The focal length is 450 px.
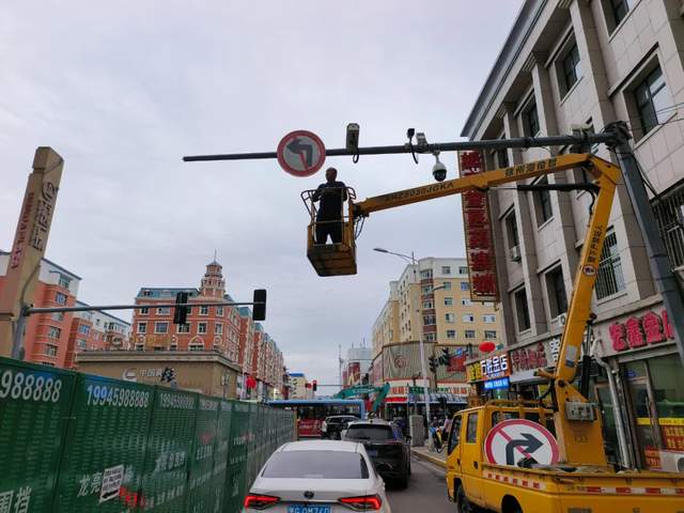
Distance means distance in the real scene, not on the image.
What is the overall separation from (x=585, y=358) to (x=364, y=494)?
14.8 ft

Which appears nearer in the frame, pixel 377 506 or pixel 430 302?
pixel 377 506

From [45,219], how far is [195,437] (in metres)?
10.9

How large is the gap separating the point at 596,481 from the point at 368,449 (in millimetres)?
8665

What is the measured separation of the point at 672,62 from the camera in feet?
38.3

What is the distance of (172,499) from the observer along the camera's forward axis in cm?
541

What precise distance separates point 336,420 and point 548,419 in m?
26.9

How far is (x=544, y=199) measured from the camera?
19.6m

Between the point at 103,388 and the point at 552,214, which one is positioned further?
the point at 552,214

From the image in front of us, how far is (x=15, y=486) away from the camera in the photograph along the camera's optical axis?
2762 mm

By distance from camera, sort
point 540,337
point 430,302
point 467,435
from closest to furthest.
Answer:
point 467,435
point 540,337
point 430,302

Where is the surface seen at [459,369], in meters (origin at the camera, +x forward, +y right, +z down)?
(58.34, 15.14, 14.58)

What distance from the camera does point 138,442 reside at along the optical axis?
175 inches

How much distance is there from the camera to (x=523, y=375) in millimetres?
18812

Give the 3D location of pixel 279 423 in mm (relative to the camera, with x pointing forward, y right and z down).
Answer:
(17438, -2417, 6466)

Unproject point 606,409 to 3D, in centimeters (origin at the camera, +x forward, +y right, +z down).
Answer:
(1436, 842, 488)

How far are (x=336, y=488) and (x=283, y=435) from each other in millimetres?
14648

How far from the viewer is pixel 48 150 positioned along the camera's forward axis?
1390 cm

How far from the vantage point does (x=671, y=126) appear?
1195cm

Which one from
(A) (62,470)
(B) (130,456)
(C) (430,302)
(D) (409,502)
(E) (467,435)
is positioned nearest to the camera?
(A) (62,470)

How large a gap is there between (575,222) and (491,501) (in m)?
13.0

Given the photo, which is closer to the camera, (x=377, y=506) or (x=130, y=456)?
(x=130, y=456)

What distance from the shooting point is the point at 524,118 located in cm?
2123
